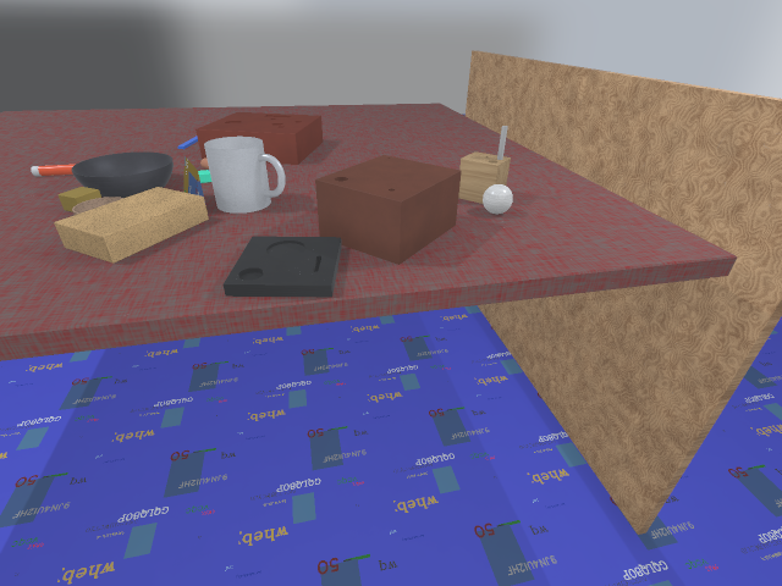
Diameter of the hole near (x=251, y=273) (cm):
2.6 cm
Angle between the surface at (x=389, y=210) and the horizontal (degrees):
90°
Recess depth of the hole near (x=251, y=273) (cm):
0.6 cm
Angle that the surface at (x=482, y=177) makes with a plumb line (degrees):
0°
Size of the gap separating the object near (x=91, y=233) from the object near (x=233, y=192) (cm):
3.2 cm
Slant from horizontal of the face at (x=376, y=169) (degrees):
0°
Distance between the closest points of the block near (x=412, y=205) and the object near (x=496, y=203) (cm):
6.0 cm
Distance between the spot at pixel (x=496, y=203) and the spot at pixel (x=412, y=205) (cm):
18.4 cm
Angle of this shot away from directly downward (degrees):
58°
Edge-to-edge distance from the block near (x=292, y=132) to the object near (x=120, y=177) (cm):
10.4 cm
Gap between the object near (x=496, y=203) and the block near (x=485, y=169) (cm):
0.8 cm
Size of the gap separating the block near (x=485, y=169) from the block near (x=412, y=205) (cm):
10.0 cm
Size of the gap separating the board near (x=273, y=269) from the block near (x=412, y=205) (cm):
0.6 cm
